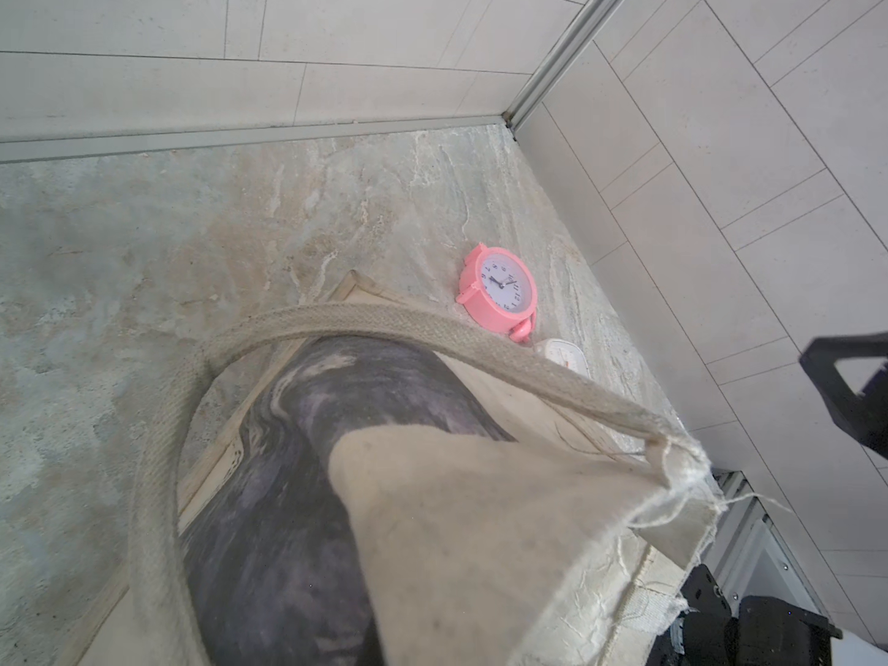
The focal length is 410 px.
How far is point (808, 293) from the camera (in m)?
0.556
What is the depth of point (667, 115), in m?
0.615
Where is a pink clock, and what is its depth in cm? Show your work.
Pixel: (499, 296)
Edge pixels: (461, 274), (535, 306)
Apparent size = √((535 − 461)² + (306 − 274)²) = 81 px
Real size ≈ 11.2 cm
Depth = focal length × real size ÷ apparent size = 410 × 11.2 ÷ 81 = 56.7 cm
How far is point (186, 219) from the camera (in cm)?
41.5
